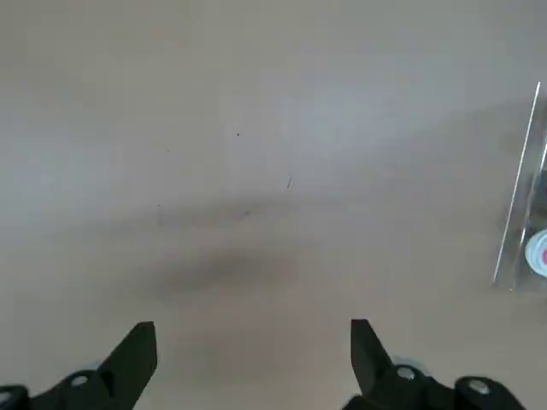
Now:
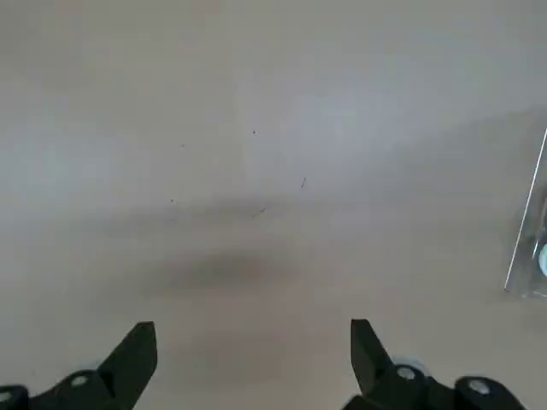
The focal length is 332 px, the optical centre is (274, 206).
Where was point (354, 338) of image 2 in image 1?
on the gripper
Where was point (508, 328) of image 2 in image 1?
[498, 321]
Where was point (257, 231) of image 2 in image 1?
[245, 232]
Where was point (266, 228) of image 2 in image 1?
[254, 229]
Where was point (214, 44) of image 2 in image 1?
[197, 48]
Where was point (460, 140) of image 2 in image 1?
[444, 136]
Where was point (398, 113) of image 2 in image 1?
[382, 111]
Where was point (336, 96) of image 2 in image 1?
[319, 96]
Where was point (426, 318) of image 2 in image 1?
[417, 314]
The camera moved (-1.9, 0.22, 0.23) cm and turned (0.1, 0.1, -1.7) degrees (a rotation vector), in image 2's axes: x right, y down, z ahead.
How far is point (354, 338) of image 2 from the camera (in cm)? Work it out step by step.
Same point in image 1: it moves with the camera, so can't triangulate
Estimated depth ≈ 13.7 cm
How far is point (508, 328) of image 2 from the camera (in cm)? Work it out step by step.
Same point in image 1: (498, 321)
Lens distortion: small
With the camera's turn undone = (498, 321) rotated by (-0.1, -0.1, 1.7) degrees = (494, 328)
Shift in x = 494 - 508 = -14 px
Pixels from centre = 494 - 274 = 220 px
Depth = (focal length × move right - pixels from centre × move ahead) / shift = (332 × (-1.9) - 220 × 0.23) / (-14) = (-630.8 - 50.6) / (-14) = -681.4 / (-14) = 48.7 cm
